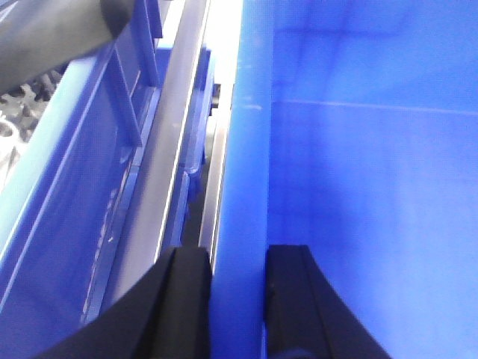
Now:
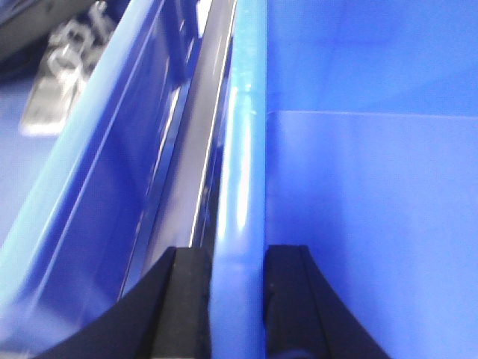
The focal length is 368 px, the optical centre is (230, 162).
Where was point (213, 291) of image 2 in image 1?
moved
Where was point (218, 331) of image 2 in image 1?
moved
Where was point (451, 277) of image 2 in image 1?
[431, 308]
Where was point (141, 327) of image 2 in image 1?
on the gripper
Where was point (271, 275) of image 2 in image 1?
on the gripper
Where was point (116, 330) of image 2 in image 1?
on the gripper
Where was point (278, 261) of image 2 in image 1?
on the gripper
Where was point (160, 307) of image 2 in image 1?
on the gripper
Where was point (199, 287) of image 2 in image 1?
on the gripper
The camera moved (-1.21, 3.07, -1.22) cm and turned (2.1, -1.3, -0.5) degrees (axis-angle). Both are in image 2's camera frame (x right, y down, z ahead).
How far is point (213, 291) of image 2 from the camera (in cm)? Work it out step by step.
Same point in image 1: it moved, so can't triangulate
Depth ≈ 9.3 cm
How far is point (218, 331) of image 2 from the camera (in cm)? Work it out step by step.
Same point in image 1: it moved, so can't triangulate
Depth ≈ 8.9 cm
